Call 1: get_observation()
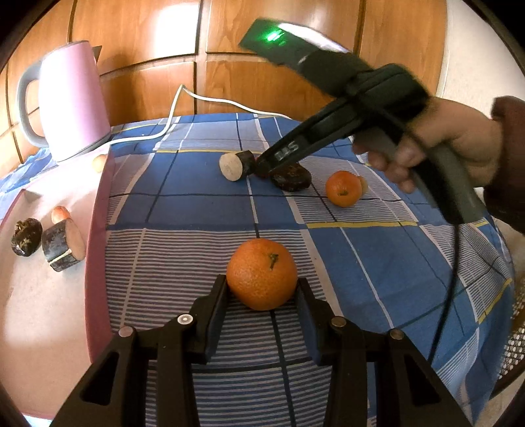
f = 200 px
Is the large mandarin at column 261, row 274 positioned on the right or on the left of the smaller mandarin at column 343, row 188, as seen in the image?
left
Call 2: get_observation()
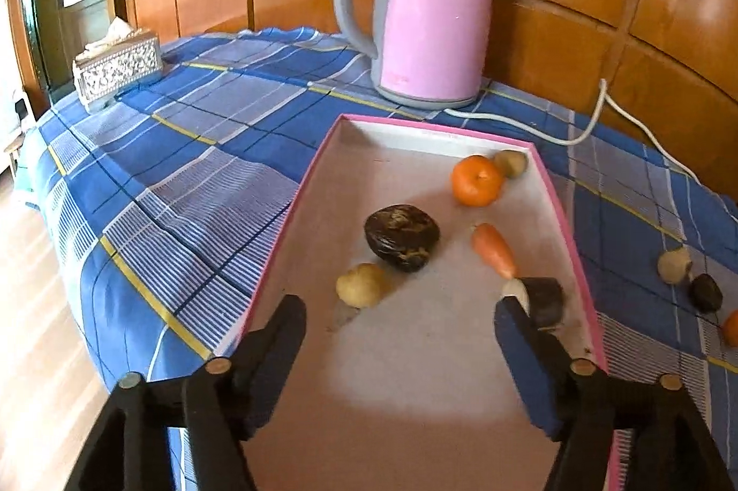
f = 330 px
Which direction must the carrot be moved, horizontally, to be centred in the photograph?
left
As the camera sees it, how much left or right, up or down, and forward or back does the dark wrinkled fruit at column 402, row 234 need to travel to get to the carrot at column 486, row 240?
right by 2.2 in; down by 0.2 in; forward by 0.5 in
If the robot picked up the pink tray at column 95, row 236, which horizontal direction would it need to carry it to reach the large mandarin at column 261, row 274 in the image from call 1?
right
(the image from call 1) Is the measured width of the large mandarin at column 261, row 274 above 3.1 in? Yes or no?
no
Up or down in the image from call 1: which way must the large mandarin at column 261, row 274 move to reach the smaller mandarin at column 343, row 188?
up
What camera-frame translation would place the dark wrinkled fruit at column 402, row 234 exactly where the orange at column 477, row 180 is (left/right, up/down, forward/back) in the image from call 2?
right by 2.2 in; up by 1.5 in; forward by 1.7 in
